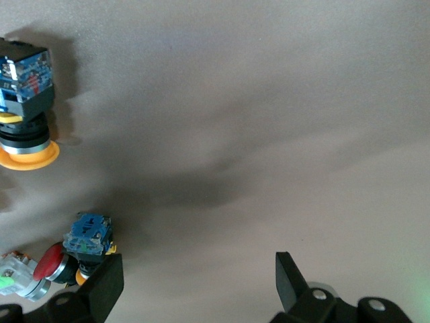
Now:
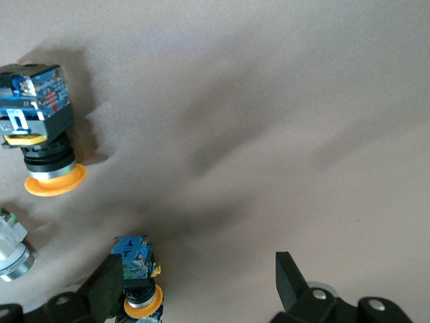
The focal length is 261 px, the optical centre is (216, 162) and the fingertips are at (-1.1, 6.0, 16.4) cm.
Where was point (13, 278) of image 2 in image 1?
out of view
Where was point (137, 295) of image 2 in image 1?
[89, 268]
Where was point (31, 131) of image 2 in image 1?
[7, 110]
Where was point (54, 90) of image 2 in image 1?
[37, 73]
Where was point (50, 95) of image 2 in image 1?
[32, 78]
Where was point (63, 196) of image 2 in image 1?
[32, 172]
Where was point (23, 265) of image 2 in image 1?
out of view
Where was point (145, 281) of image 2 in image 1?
[99, 258]
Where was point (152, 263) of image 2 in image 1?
[109, 242]
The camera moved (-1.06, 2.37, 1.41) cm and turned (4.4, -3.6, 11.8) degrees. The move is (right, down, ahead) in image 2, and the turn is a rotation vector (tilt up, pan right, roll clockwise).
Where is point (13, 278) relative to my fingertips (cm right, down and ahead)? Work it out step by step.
Same point in image 1: out of view, so can't triangulate
Depth ≈ 22.9 cm
Right of the camera ≈ -18.0 cm
Down from the camera ≈ 10.3 cm
Offset = (right, down, depth) - fingertips = (-18.0, 10.3, 22.9) - (-1.1, 6.0, 16.4) = (-16.9, 4.3, 6.5) cm
Between the fingers? no
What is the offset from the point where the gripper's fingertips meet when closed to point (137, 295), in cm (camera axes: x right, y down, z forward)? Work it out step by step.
Same point in image 1: (89, 268)
Lens distortion: small
Corrected for the turn = (89, 268) rotated by (-4.4, 3.6, -11.8) degrees = (131, 312)
Parallax in y = 312 - 295 = 17 px
Pixels from centre = 312 - 162 = 150 px
Depth = (focal length * move down - pixels from centre * move ahead) / parallax = (261 * 2.37 - 150 * 1.41) / 17 = (618.57 - 211.5) / 17 = 407.07 / 17 = 23.9 cm
Right of the camera = (x - centre x) * depth / focal length = (137 - 216) * 23.9 / 261 = -7.2 cm
Down from the camera = (y - centre y) * depth / focal length = (295 - 162) * 23.9 / 261 = 12.2 cm
Offset = (right, down, depth) - fingertips = (-7.2, 12.2, 23.9) - (-1.1, 6.0, 16.4) = (-6.1, 6.2, 7.5) cm
Between the fingers? no
